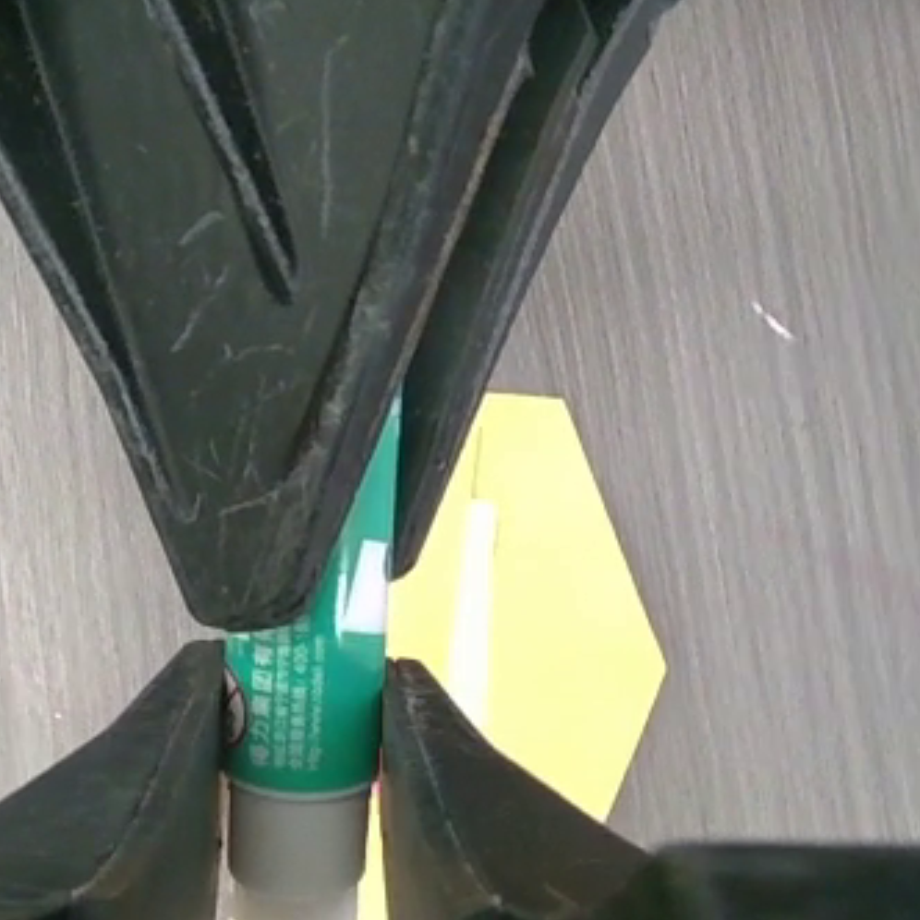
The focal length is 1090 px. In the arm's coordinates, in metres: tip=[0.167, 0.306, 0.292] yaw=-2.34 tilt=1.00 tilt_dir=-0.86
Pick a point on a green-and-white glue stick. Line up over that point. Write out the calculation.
Green-and-white glue stick: at (306, 680)
Going straight down, the gripper lands at: (299, 678)
Error right in the picture ≈ -0.001 m
Error up in the picture ≈ 0.000 m
Picture right, in the arm's axes = (cos(yaw), sin(yaw)) = (cos(-2.34), sin(-2.34)) = (-0.696, -0.718)
Picture up, in the arm's axes = (-sin(yaw), cos(yaw)) = (0.718, -0.696)
Move = error right × picture right + error up × picture up = -0.001 × (-0.696, -0.718) + 0.000 × (0.718, -0.696) = (0.001, 0.001) m
New position = tip + move = (0.167, 0.306) + (0.001, 0.001) = (0.168, 0.307) m
Length of the move = √(0.001² + 0.001²) = 0.001 m
Lined up before the move (within 0.02 m)? 0.001 < 0.02, so yes
